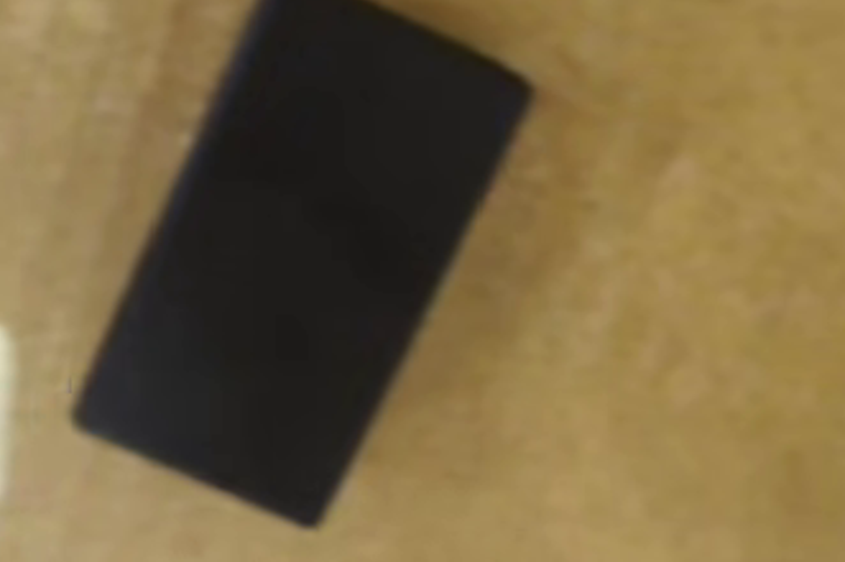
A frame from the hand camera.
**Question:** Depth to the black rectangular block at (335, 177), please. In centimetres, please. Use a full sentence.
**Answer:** Seen from the camera, the black rectangular block at (335, 177) lies at a depth of 16.1 centimetres.

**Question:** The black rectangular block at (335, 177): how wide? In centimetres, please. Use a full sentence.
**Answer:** From the image, the width of the black rectangular block at (335, 177) is estimated at 2.0 centimetres.

